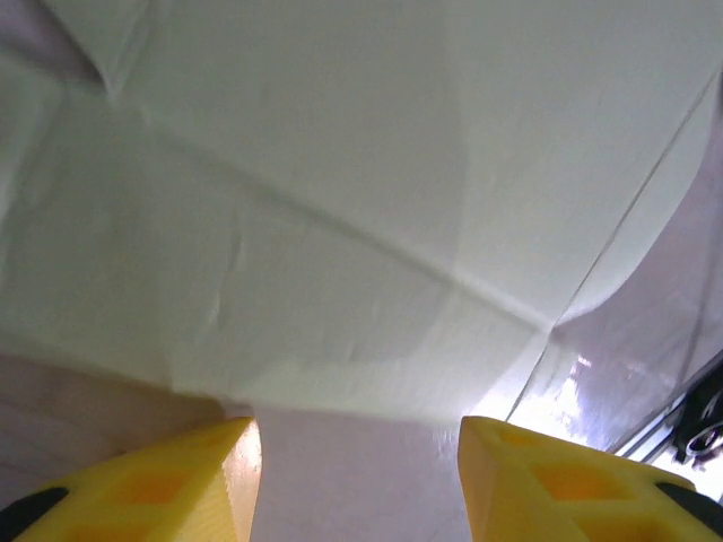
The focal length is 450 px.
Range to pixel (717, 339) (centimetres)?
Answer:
28.9 centimetres
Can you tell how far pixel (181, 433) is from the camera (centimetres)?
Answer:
8.5 centimetres
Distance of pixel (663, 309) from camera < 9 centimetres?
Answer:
nope
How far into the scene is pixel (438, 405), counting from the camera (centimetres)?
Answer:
13.1 centimetres
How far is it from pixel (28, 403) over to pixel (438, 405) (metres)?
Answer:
0.100 metres
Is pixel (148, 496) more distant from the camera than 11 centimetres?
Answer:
nope
